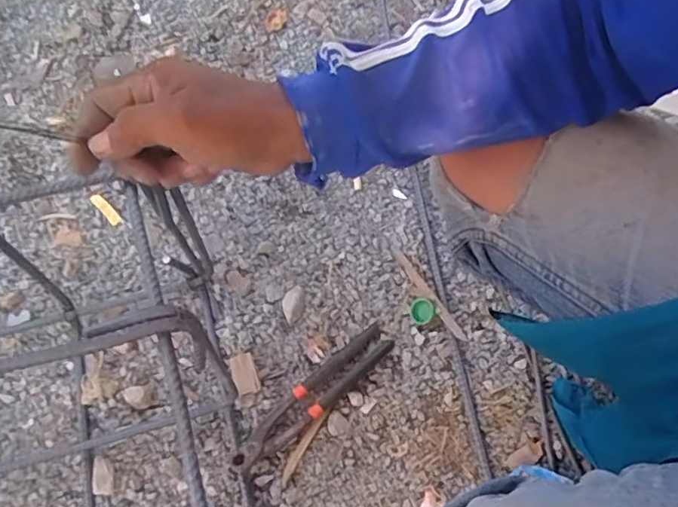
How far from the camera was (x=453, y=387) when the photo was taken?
25.95 inches

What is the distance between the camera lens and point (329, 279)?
0.720 metres

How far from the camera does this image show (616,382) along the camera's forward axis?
410 mm

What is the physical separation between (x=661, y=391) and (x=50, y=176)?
2.535 feet

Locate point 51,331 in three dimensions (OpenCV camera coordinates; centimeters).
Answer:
(-35.1, 9.5, 69.9)

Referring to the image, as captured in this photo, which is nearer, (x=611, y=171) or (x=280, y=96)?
(x=280, y=96)

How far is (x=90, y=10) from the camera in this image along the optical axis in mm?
935

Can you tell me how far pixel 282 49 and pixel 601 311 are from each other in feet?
2.221

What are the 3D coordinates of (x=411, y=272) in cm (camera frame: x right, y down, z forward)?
(9.1, 2.4, 71.7)

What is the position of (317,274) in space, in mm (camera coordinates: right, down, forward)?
(-27, 27, 725)

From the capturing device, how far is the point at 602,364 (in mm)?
414

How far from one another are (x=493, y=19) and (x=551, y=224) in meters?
0.140

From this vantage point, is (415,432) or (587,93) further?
(415,432)

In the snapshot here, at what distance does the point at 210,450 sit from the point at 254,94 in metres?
0.458

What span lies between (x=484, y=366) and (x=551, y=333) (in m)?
0.245

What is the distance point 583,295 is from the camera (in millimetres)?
402

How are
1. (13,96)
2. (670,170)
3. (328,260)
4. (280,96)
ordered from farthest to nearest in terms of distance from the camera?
(13,96) → (328,260) → (670,170) → (280,96)

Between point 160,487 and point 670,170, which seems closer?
point 670,170

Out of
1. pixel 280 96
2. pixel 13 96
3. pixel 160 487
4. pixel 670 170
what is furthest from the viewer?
pixel 13 96

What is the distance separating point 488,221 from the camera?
41.3 cm

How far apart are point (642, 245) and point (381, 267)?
0.378 m

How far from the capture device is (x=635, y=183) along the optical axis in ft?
1.237

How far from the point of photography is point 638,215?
1.233ft
